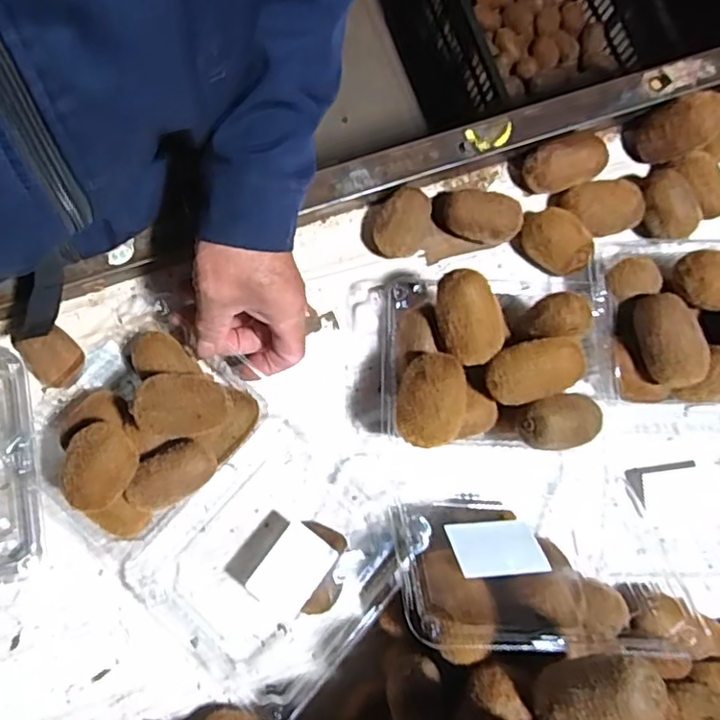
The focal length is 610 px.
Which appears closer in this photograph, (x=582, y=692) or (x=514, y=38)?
(x=582, y=692)

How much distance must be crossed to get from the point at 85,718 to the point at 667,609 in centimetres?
42.8

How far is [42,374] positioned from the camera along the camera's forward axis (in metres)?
0.418

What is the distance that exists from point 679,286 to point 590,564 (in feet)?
0.700

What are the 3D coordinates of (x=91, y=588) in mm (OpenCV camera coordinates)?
(-200, 169, 425)

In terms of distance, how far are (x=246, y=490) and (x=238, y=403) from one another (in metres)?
0.073

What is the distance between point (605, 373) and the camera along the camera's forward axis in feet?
1.556

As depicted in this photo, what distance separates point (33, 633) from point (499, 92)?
1.057 meters

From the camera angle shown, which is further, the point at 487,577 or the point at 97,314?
the point at 97,314

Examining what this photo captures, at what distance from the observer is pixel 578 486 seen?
0.502 meters

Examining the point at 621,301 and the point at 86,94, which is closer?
the point at 86,94

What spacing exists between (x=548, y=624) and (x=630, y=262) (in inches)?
10.27

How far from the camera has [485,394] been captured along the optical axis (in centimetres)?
45.6

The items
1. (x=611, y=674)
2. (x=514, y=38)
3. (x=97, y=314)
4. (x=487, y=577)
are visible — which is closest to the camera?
(x=611, y=674)

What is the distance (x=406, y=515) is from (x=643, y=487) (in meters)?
0.191

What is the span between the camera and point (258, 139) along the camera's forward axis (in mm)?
346

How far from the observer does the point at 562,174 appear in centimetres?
50.8

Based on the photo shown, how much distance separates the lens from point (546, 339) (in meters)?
0.443

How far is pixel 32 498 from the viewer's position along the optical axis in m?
0.421

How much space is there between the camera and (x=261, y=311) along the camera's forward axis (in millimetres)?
387

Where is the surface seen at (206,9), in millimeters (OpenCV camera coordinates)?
(-68, -153, 262)

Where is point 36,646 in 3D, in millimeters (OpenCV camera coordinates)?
(-236, 209, 411)

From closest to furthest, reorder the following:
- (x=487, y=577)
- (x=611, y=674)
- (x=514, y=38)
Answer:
(x=611, y=674), (x=487, y=577), (x=514, y=38)
